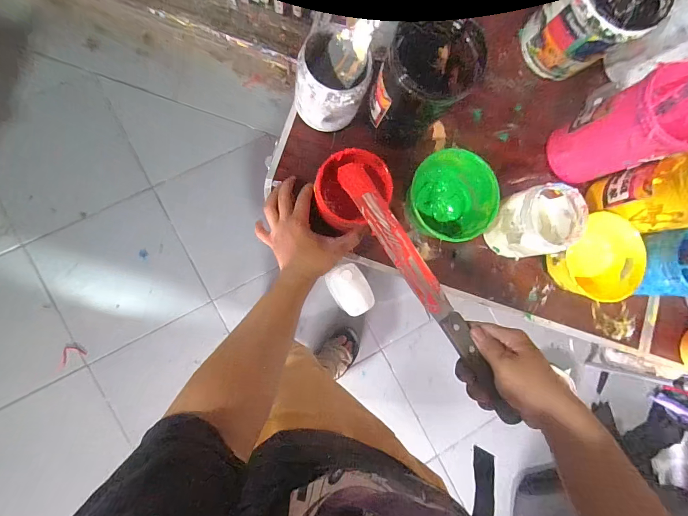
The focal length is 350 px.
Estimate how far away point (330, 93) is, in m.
0.379
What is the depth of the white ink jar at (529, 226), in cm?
45.0
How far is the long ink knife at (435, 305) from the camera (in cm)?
37.7
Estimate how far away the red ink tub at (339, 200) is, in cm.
44.3
